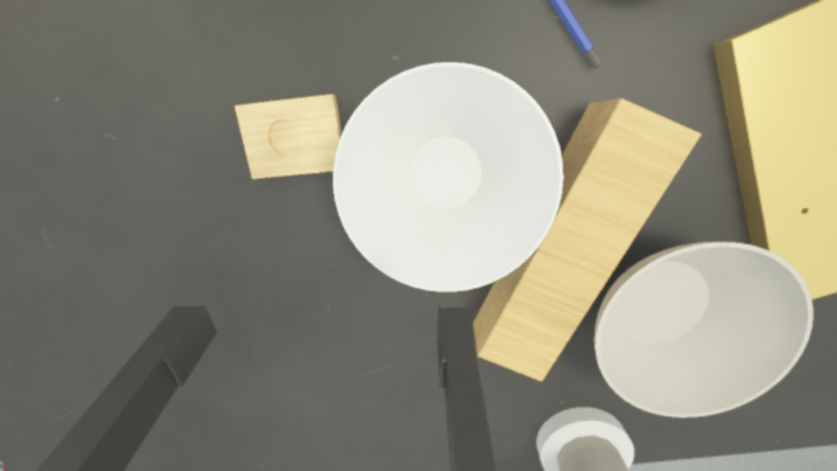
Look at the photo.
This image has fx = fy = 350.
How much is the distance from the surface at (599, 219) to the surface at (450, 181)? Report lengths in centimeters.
12
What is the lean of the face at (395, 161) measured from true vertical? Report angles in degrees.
32
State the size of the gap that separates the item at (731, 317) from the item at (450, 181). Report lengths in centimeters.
7
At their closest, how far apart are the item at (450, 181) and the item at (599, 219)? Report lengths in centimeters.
2
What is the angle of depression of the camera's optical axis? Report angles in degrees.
72
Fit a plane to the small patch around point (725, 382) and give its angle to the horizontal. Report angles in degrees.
63
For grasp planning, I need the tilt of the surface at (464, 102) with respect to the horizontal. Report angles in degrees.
60
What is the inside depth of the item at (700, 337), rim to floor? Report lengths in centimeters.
5
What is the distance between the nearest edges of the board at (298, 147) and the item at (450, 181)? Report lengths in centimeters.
4
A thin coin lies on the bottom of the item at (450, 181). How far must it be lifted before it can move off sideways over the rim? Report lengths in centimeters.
7
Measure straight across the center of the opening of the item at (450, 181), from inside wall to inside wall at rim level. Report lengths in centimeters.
14
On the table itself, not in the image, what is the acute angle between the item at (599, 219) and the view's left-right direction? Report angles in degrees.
68
